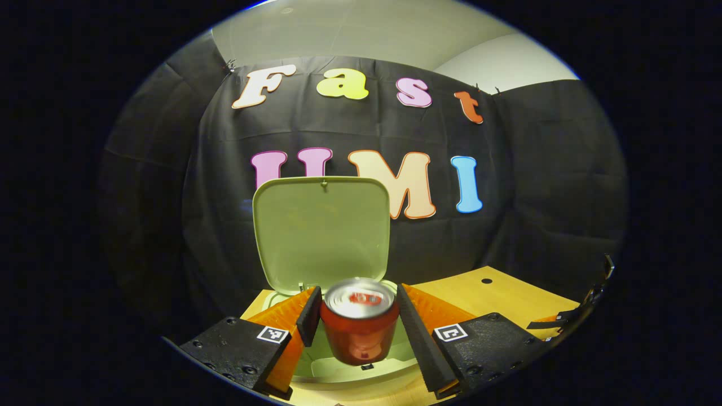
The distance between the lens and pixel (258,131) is 0.54 m.
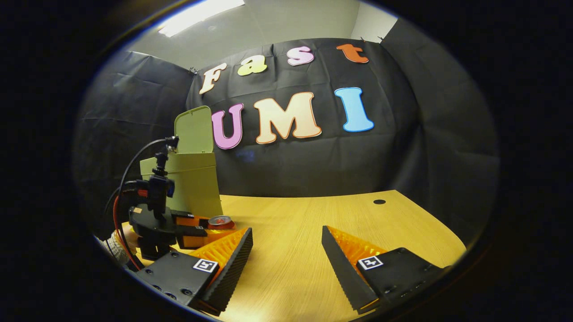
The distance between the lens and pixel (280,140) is 0.76 m.
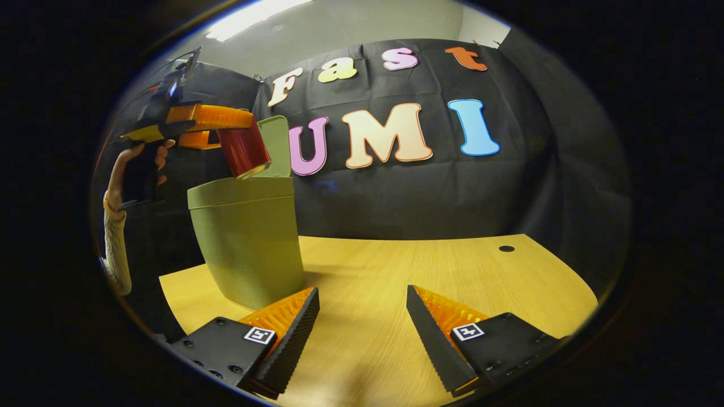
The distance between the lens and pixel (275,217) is 0.30 m.
